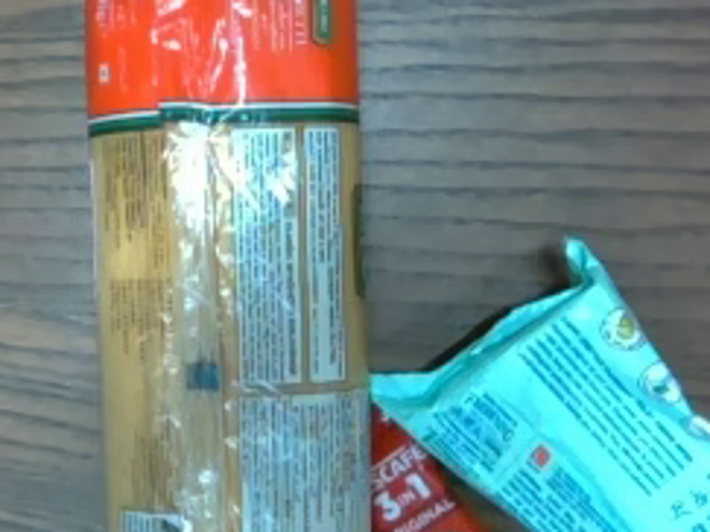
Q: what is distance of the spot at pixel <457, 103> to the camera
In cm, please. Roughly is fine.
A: approx. 32 centimeters
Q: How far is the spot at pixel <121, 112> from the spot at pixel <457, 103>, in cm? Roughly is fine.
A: approx. 11 centimeters
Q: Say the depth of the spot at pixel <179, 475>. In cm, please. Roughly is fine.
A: approx. 28 centimeters
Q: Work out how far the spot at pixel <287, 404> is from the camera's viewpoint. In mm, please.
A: approx. 279 millimeters
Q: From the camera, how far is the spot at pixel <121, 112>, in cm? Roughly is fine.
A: approx. 28 centimeters
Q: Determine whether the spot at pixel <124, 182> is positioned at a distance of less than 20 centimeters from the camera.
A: no
